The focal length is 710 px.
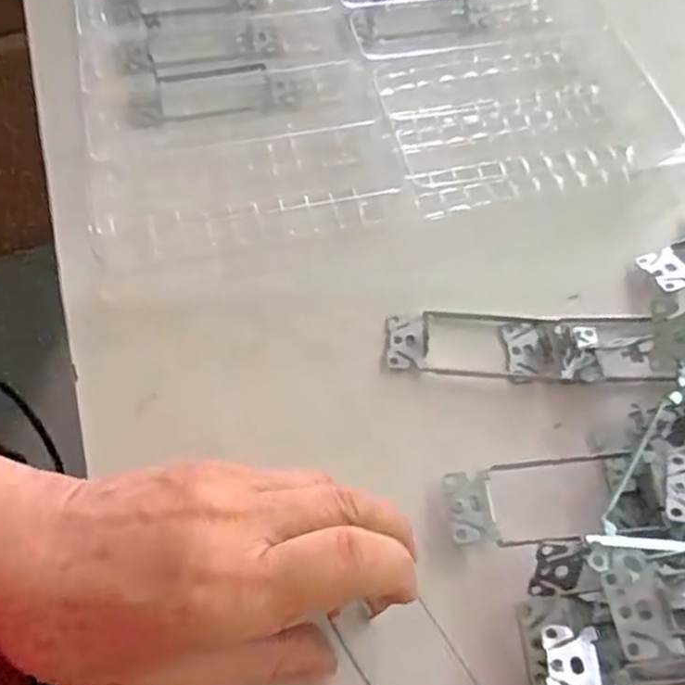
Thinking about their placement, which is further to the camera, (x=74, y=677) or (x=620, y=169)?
(x=620, y=169)

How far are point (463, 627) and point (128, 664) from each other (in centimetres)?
13.7

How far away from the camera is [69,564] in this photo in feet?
0.76

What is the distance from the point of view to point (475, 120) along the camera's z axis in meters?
0.44

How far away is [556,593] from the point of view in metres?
0.31

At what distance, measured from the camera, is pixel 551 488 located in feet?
1.08

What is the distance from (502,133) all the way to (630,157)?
0.08m

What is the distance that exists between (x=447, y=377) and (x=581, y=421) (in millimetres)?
67

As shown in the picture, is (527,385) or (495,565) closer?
(495,565)

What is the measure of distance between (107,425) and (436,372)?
16.3 centimetres

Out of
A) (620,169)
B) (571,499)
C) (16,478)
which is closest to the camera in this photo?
(16,478)

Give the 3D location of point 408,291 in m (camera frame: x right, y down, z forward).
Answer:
(0.035, -0.028, 0.381)

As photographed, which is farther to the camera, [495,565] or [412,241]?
[412,241]

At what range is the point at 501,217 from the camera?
411 millimetres

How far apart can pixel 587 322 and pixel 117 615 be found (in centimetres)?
26.6

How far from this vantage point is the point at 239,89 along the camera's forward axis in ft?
1.43

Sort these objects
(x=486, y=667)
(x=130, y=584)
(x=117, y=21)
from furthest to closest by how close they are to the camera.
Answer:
(x=117, y=21)
(x=486, y=667)
(x=130, y=584)

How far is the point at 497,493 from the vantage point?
0.33m

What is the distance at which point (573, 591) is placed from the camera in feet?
1.00

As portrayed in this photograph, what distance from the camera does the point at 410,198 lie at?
41.0 cm

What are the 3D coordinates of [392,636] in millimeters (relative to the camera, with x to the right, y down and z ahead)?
(20, 120, 301)

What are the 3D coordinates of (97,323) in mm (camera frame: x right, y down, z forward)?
(-128, -10, 369)

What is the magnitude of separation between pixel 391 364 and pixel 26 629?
198mm
